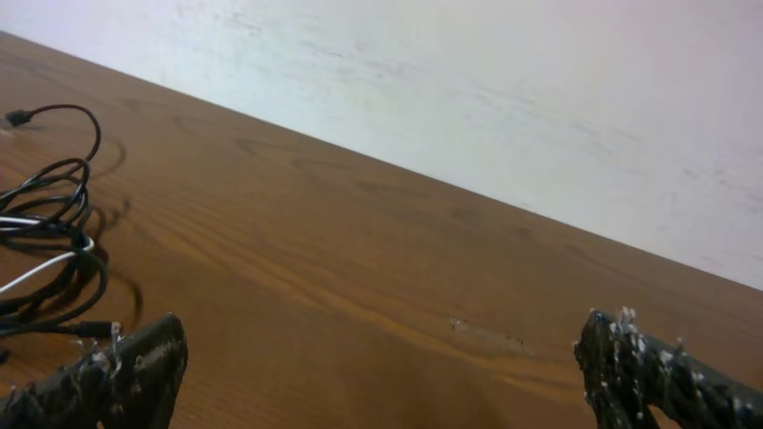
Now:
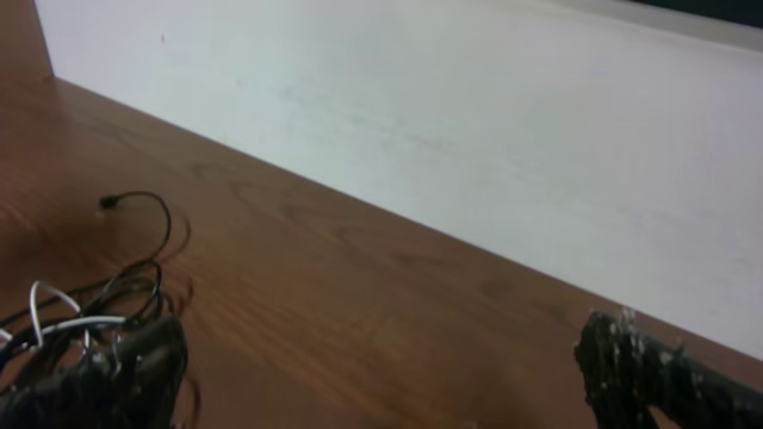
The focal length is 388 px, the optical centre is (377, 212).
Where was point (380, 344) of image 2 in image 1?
[352, 255]
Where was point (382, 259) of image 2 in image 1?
[345, 186]
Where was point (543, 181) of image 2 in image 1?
[506, 104]
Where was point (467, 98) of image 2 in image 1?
[430, 17]
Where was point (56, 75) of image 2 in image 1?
out of view
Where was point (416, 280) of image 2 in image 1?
[384, 204]
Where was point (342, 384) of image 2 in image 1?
[313, 288]
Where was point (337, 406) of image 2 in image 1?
[309, 307]
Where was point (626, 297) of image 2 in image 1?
[587, 223]
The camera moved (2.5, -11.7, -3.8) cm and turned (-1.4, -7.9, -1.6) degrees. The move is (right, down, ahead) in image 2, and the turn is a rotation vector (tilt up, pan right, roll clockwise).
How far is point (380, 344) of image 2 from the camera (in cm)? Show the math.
Same point in image 1: (352, 255)
Lens distortion: small
Without the rotation = (352, 255) rotated by (1.4, 7.9, 1.6) degrees = (405, 245)
Shift in y = 245 - 344 = -99 px
Pixels from centre = 245 - 212 = 33 px
Depth = (focal length * move down - pixels from centre * move ahead) / shift = (388 * (-11.7) - 33 * (-3.8)) / (-99) = (-4539.6 - (-125.4)) / (-99) = -4414.2 / (-99) = 44.6 cm
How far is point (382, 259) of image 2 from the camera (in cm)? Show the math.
Same point in image 1: (345, 186)
Lens distortion: small
Without the rotation = (345, 186) rotated by (1.4, 7.9, 1.6) degrees = (399, 176)
Shift in y = 176 - 259 = -83 px
Pixels from centre = 176 - 212 = -36 px
Depth = (focal length * move down - pixels from centre * move ahead) / shift = (388 * (-11.7) - (-36) * (-3.8)) / (-83) = (-4539.6 - 136.8) / (-83) = -4676.4 / (-83) = 56.3 cm
